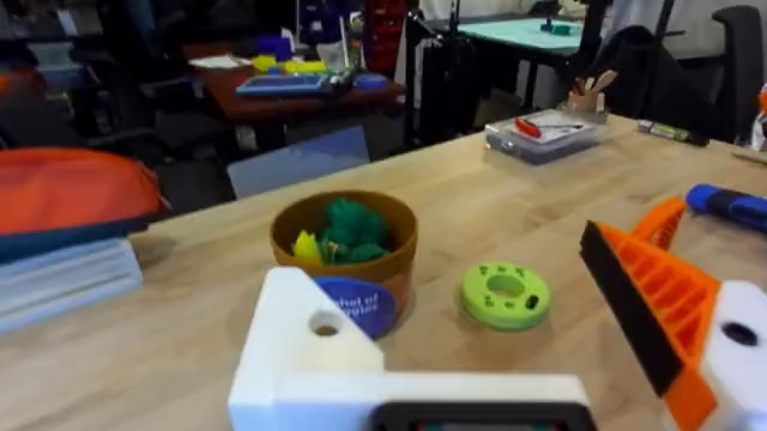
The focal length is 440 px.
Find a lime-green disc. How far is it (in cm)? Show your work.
Position in the image: (505, 291)
Endpoints: (461, 296), (549, 296)
Apparent span = 549 − 461 = 88 px
Real span ≈ 8.5 cm
Depth = focal length × real span ÷ apparent span = 440 × 8.5 ÷ 88 = 42.5 cm
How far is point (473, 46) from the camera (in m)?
2.320
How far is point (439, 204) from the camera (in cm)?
64.2
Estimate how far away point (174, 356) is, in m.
0.395
